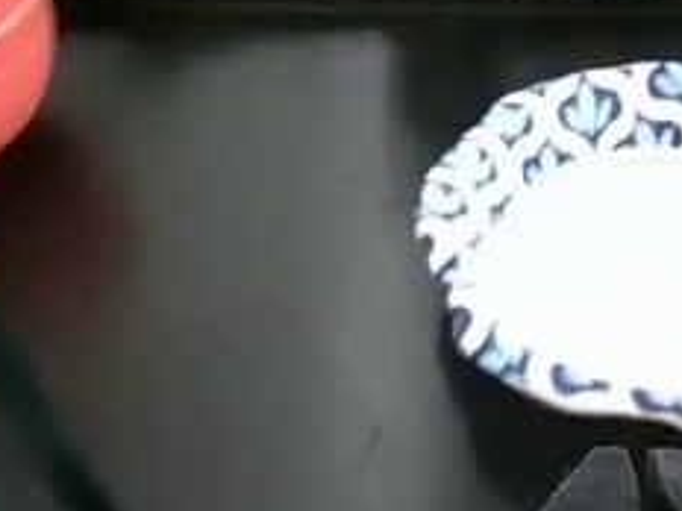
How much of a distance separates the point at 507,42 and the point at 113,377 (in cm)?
24.6

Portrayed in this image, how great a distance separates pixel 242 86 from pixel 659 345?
0.770 ft

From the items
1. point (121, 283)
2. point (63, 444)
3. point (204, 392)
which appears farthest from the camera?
point (121, 283)

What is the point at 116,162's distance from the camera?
44.2 cm

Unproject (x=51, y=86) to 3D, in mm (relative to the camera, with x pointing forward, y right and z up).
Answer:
(484, -127, 75)

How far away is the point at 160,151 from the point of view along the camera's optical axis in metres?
0.444

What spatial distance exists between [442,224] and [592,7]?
0.672 feet

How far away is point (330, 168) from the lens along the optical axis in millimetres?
425

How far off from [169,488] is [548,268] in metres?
0.157

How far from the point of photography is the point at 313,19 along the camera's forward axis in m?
0.502

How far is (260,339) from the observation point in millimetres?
364

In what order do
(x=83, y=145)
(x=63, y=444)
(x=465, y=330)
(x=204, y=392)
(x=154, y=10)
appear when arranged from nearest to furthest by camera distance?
(x=63, y=444)
(x=465, y=330)
(x=204, y=392)
(x=83, y=145)
(x=154, y=10)

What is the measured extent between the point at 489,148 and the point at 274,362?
0.114 metres

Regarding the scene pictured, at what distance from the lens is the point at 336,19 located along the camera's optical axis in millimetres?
501

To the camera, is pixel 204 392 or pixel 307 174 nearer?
pixel 204 392

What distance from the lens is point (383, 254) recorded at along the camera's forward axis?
1.269 ft

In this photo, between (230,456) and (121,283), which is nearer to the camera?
(230,456)

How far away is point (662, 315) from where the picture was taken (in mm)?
343

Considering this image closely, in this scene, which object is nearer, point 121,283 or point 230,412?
point 230,412

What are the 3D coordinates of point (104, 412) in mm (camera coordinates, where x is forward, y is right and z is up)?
(350, -79, -55)

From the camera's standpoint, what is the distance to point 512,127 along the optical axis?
37.8 centimetres

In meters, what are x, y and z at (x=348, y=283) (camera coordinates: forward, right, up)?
(0.378, 0.004, -0.011)
